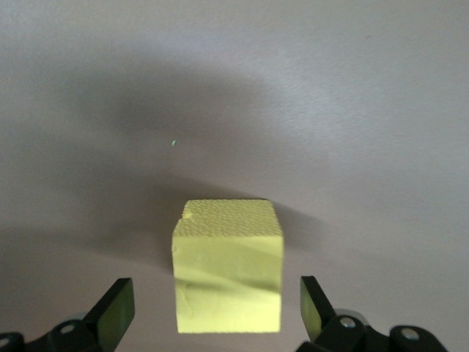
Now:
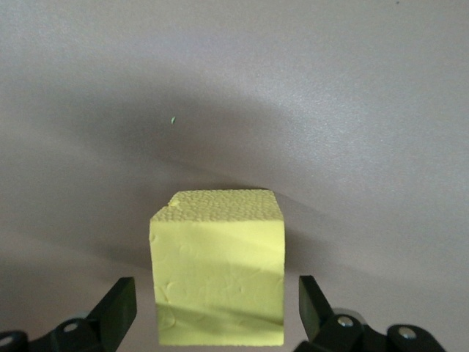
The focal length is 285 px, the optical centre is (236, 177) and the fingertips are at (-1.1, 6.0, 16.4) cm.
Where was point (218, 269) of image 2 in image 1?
[228, 275]
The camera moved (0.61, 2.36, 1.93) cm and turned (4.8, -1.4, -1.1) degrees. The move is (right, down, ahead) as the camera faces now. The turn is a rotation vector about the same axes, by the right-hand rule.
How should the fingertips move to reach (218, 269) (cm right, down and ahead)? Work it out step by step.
Match in image 1: (228, 275)
Lens distortion: small
With the camera's turn undone = (228, 275) rotated by (-4.8, 1.4, 1.1) degrees = (233, 302)
Parallax in y = 302 - 269 = 33 px
Pixels from centre = 302 - 177 = 125 px
Depth = (focal length * move down - pixels from centre * move ahead) / parallax = (285 * 2.36 - 125 * 1.93) / 33 = (672.6 - 241.25) / 33 = 431.35 / 33 = 13.1 cm
Right of the camera = (x - centre x) * depth / focal length = (218 - 236) * 13.1 / 285 = -0.8 cm
Down from the camera = (y - centre y) * depth / focal length = (269 - 177) * 13.1 / 285 = 4.2 cm
Offset = (right, down, depth) - fingertips = (-0.8, 4.2, 13.1) - (-1.1, 6.0, 16.4) = (0.3, -1.8, -3.3) cm
If I closed now, would that point be between the fingertips? no
